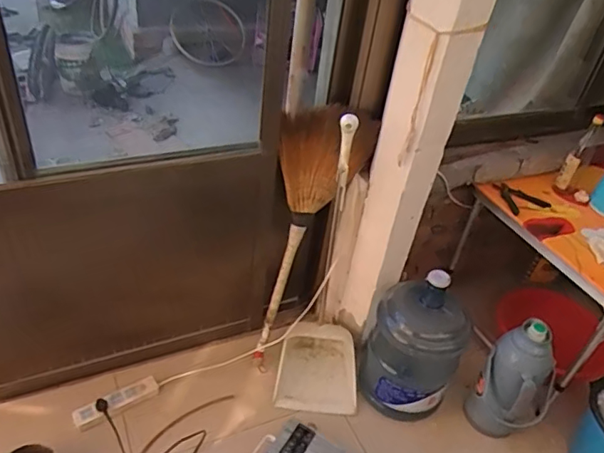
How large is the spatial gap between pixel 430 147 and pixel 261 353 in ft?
2.550

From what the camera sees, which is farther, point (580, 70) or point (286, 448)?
point (580, 70)

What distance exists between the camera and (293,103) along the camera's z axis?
62.34 inches

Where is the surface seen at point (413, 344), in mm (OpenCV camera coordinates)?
(286, 302, 1338)

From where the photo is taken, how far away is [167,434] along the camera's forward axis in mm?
1393

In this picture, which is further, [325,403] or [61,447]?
[325,403]

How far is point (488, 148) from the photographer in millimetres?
1517

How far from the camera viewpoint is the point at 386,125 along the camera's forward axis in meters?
1.231

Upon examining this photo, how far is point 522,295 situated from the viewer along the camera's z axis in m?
1.702

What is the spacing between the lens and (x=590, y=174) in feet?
5.177

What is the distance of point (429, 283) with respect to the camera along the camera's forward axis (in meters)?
1.291

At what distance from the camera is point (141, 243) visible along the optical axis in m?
1.481

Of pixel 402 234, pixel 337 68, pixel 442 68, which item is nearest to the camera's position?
pixel 442 68

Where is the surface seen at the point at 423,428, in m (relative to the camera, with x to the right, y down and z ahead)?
(0.346, 0.575, 1.485)

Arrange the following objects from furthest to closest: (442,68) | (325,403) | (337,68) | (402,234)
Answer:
(325,403) > (402,234) > (337,68) > (442,68)

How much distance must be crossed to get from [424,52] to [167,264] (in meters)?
0.926

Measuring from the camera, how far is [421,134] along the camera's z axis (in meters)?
1.156

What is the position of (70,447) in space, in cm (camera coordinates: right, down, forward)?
(-58.5, 55.8, 131.6)

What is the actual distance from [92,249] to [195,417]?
1.797ft

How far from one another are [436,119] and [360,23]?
0.868ft

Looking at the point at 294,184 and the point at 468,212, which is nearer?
the point at 294,184

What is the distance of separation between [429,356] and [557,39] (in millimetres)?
1024

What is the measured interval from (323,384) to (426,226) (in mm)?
566
